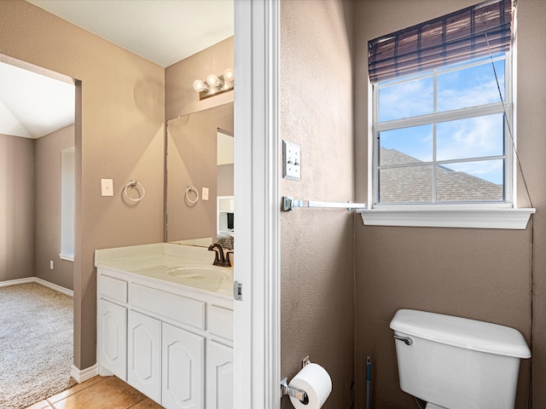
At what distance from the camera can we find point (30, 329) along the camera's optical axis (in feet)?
9.00

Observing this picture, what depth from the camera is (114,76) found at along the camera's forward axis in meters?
2.19

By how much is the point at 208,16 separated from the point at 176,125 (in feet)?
2.88

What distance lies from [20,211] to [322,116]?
16.7 ft

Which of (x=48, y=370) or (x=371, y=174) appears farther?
(x=48, y=370)

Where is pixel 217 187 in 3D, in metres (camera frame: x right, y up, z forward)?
(-0.40, 0.13, 2.14)

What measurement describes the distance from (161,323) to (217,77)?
1693 millimetres

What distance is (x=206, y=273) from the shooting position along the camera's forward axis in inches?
75.7

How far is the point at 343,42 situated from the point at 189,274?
5.43 feet

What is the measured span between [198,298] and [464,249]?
128cm

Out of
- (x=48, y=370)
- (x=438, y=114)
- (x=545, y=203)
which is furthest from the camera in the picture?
(x=48, y=370)

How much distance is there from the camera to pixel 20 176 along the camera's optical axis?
439 cm

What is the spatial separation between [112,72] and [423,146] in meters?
2.20

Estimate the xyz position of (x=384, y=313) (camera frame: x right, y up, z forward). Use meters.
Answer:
(0.59, -0.58, 1.55)

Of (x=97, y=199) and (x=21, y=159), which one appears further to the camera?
(x=21, y=159)

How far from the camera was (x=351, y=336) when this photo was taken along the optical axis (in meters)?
1.61

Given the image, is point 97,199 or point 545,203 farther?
point 97,199

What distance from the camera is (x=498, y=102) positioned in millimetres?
1348

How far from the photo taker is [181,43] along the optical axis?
217cm

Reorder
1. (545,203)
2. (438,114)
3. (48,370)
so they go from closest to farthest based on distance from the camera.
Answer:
(545,203) < (438,114) < (48,370)

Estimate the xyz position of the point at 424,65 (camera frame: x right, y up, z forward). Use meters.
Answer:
(0.75, 0.69, 1.44)

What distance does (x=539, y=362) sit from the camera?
1.21m

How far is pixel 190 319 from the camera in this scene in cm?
146
